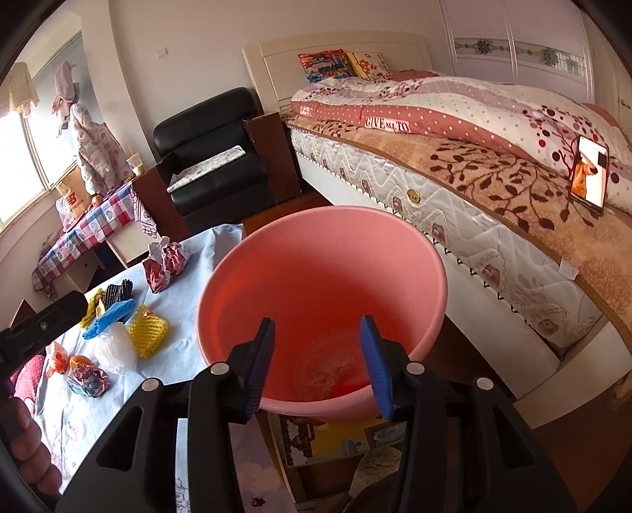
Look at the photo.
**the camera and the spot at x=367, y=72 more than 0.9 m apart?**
yes

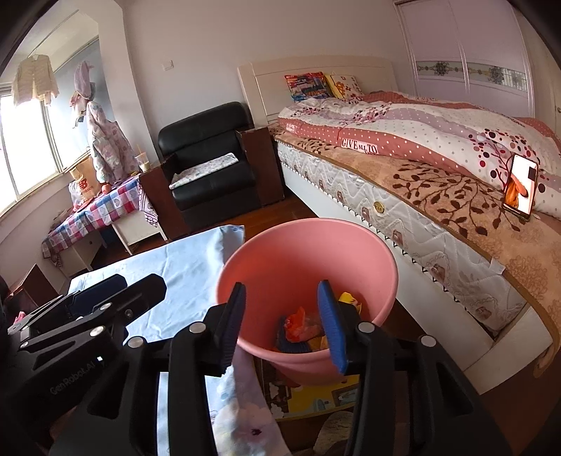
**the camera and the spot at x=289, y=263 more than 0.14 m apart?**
yes

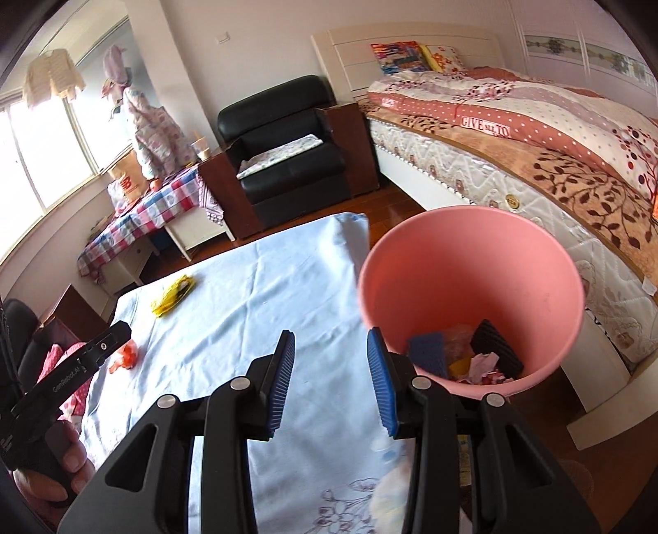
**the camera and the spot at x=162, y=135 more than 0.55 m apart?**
yes

